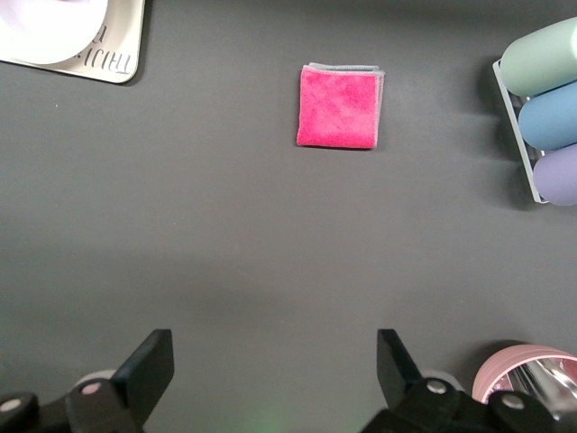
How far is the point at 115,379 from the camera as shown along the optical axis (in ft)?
0.380

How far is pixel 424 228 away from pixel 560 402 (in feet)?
1.120

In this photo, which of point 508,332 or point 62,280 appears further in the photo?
point 62,280

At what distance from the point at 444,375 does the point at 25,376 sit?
2.503ft

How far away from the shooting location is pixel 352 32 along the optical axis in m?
0.519

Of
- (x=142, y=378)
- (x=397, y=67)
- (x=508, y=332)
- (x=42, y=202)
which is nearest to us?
(x=142, y=378)

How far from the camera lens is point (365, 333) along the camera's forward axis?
585 mm

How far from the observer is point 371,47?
519mm

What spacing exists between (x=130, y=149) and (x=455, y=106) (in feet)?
1.704

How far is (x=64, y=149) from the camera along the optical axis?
583mm

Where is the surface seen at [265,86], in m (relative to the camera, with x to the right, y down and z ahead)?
(-0.040, -0.204, 0.540)

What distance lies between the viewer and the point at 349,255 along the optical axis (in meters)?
0.569

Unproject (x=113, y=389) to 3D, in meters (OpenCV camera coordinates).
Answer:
(-0.056, 0.054, 0.109)

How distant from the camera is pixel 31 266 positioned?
620 mm

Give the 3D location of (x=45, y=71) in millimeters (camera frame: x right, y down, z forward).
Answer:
(-404, -240, 567)

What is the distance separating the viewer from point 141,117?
564 mm

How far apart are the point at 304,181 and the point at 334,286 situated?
0.180m

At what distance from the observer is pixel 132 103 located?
1.844 feet

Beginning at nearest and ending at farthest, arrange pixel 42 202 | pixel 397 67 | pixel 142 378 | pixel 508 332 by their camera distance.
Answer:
pixel 142 378 → pixel 397 67 → pixel 508 332 → pixel 42 202

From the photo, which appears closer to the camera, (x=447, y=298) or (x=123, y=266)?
(x=447, y=298)

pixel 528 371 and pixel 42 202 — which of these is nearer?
pixel 528 371

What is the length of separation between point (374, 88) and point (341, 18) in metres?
0.118

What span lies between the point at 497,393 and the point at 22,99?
74.0cm
